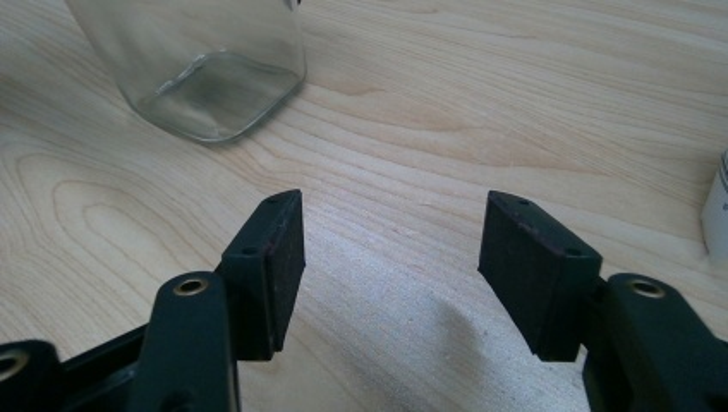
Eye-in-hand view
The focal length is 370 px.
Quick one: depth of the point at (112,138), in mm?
172 millimetres
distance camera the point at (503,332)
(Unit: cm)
11.3 centimetres
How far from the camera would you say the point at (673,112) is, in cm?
17.9 centimetres
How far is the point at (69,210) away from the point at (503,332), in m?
0.165 metres
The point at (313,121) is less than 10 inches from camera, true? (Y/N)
Y
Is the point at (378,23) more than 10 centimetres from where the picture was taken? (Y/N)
Y
